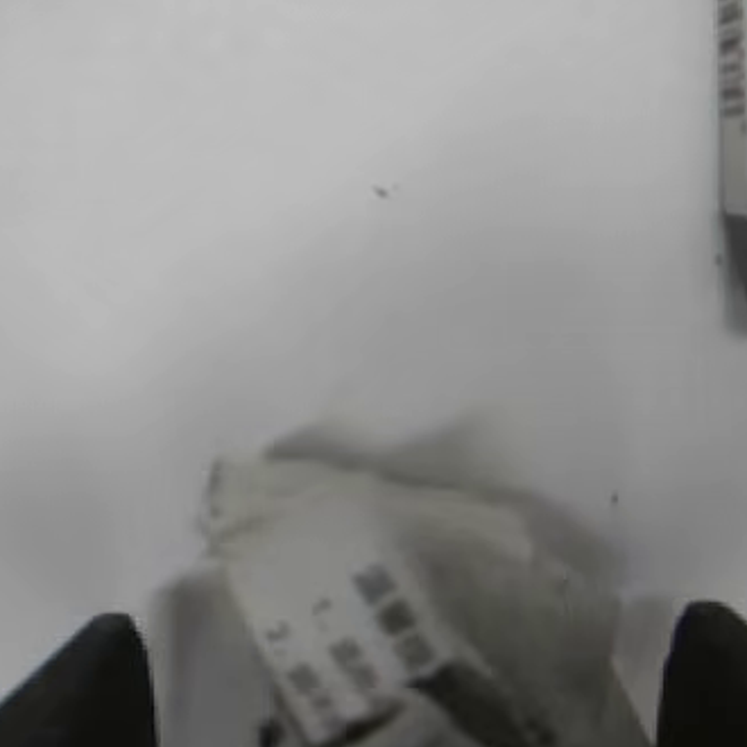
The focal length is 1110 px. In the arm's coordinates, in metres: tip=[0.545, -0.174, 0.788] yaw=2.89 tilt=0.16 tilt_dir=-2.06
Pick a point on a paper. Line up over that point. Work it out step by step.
Paper: pixel (431, 745)
Where the gripper would land: (412, 698)
Gap right in the picture ≈ 0.000 m
Gap up in the picture ≈ 0.002 m
Picture right, in the arm's axes = (cos(yaw), sin(yaw)) = (cos(2.89), sin(2.89)) = (-0.969, 0.249)
Picture up, in the arm's axes = (-sin(yaw), cos(yaw)) = (-0.249, -0.969)
Move = gap right × picture right + gap up × picture up = 0.000 × (-0.969, 0.249) + 0.002 × (-0.249, -0.969) = (0.000, -0.002) m
Goal = tip + move = (0.545, -0.174) + (0.000, -0.002) = (0.545, -0.176) m
Length of the move = √(0.000² + (-0.002)²) = 0.002 m
Lined up already (within 0.02 m)? 0.002 < 0.02, so yes
